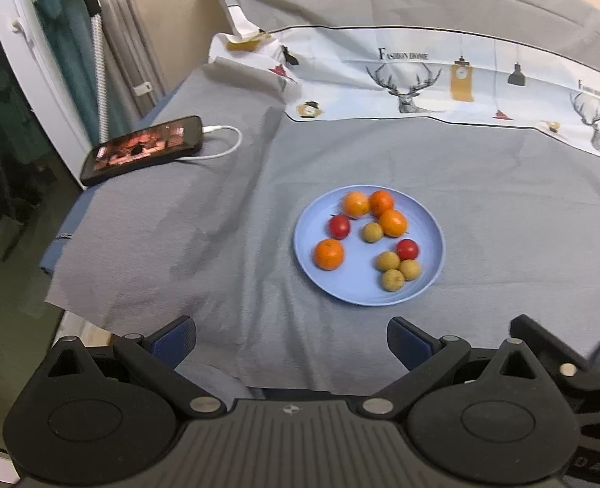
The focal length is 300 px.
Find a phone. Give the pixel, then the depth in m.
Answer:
(144,149), 0.296 m

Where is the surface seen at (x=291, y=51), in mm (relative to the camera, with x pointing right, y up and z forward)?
(-18, 438, 568)

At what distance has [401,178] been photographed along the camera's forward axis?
18.41 inches

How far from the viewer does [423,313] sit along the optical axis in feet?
1.055

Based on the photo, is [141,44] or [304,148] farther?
[141,44]

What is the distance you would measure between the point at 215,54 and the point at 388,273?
507mm

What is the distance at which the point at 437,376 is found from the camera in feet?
0.227

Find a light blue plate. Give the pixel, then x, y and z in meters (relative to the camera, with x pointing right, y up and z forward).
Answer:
(428, 237), at (0.175, 0.010, 0.372)

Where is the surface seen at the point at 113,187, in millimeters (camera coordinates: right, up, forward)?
(-202, 62, 269)

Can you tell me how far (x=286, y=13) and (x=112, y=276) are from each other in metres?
0.649

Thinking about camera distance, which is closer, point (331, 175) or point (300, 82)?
point (331, 175)

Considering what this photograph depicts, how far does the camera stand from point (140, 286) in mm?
224

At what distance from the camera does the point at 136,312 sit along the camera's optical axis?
21.6cm

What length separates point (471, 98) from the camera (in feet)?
1.906

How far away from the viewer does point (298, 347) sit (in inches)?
12.43

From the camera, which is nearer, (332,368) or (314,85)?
(332,368)

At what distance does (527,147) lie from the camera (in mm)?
474

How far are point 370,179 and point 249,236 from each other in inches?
8.65

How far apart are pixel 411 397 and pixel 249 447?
0.040 metres

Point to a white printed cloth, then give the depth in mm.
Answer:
[421, 82], 599 mm
